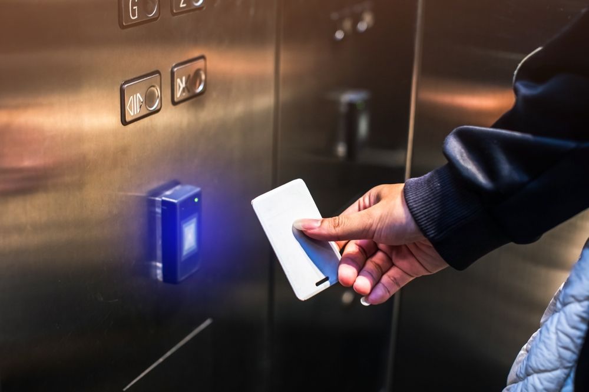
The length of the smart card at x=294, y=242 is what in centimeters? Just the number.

8.5

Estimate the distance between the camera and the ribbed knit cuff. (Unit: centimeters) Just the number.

82.5

